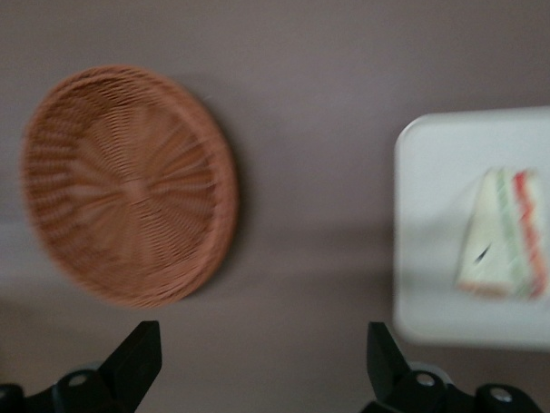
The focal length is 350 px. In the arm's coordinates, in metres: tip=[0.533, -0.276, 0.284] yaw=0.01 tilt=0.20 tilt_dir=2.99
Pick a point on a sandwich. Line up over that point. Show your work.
Sandwich: pixel (508, 237)
Spot straight below the gripper: (326, 226)
Offset right in the image ≈ 0.207 m
Offset up in the image ≈ -0.008 m
Image right, in the arm's axes = (cos(yaw), sin(yaw)) = (cos(0.01), sin(0.01)) = (1.000, 0.010)
Image up, in the arm's axes = (-sin(yaw), cos(yaw)) = (-0.010, 1.000)
Move = offset right × image right + offset up × image up = 0.207 × (1.000, 0.010) + (-0.008) × (-0.010, 1.000) = (0.207, -0.006) m
Target = tip + move = (0.533, -0.276) + (0.207, -0.006) = (0.740, -0.282) m
Distance to move = √(0.207² + (-0.006)²) = 0.207 m
Lined up before the move (within 0.02 m)? 0.207 ≥ 0.02, so no
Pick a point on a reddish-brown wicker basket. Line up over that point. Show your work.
Reddish-brown wicker basket: pixel (127, 186)
Spot straight below the gripper: (326, 226)
Offset right in the image ≈ -0.266 m
Offset up in the image ≈ 0.048 m
Image right, in the arm's axes = (cos(yaw), sin(yaw)) = (cos(0.01), sin(0.01)) = (1.000, 0.010)
Image up, in the arm's axes = (-sin(yaw), cos(yaw)) = (-0.010, 1.000)
Move = offset right × image right + offset up × image up = -0.266 × (1.000, 0.010) + 0.048 × (-0.010, 1.000) = (-0.266, 0.045) m
Target = tip + move = (0.533, -0.276) + (-0.266, 0.045) = (0.267, -0.231) m
Distance to move = √((-0.266)² + 0.045²) = 0.270 m
Lined up before the move (within 0.02 m)? 0.270 ≥ 0.02, so no
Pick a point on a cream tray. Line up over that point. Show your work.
Cream tray: pixel (436, 172)
Spot straight below the gripper: (326, 226)
Offset right in the image ≈ 0.125 m
Offset up in the image ≈ 0.065 m
Image right, in the arm's axes = (cos(yaw), sin(yaw)) = (cos(0.01), sin(0.01)) = (1.000, 0.010)
Image up, in the arm's axes = (-sin(yaw), cos(yaw)) = (-0.010, 1.000)
Move = offset right × image right + offset up × image up = 0.125 × (1.000, 0.010) + 0.065 × (-0.010, 1.000) = (0.124, 0.066) m
Target = tip + move = (0.533, -0.276) + (0.124, 0.066) = (0.657, -0.210) m
Distance to move = √(0.124² + 0.066²) = 0.140 m
Lined up before the move (within 0.02 m)? 0.140 ≥ 0.02, so no
